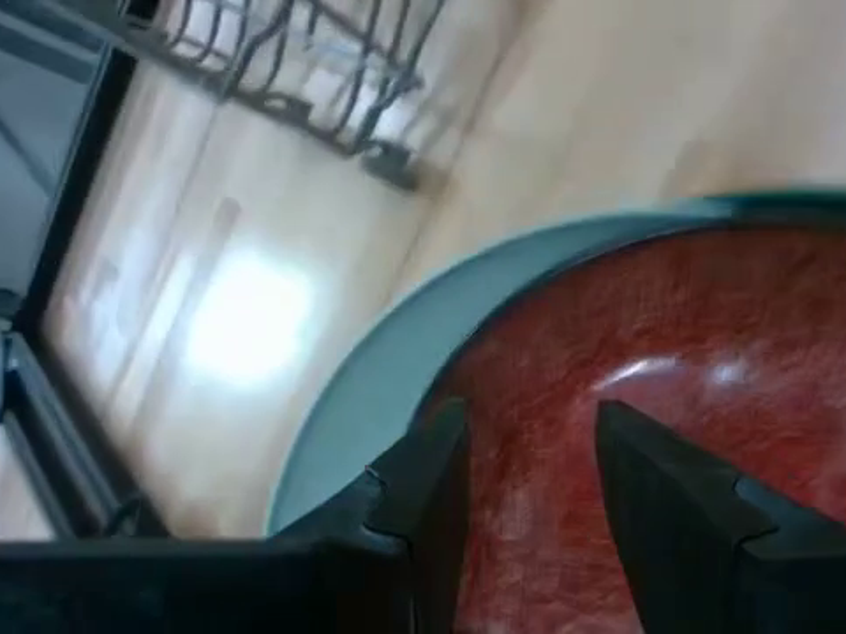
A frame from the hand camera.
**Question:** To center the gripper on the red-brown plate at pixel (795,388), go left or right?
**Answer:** right

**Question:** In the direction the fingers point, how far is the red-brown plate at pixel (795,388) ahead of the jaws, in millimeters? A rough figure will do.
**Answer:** 46

